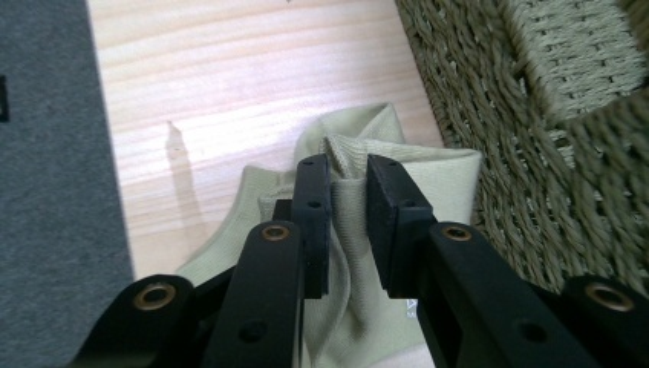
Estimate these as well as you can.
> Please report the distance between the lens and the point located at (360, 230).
11 centimeters
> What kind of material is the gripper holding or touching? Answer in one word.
Fabric
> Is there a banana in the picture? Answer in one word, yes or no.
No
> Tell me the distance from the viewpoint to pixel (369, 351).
13 centimeters
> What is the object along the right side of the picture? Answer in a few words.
A woven basket
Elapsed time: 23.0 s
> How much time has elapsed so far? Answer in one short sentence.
23.0 seconds have elapsed.
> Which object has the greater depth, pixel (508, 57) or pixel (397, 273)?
Pixel (508, 57)
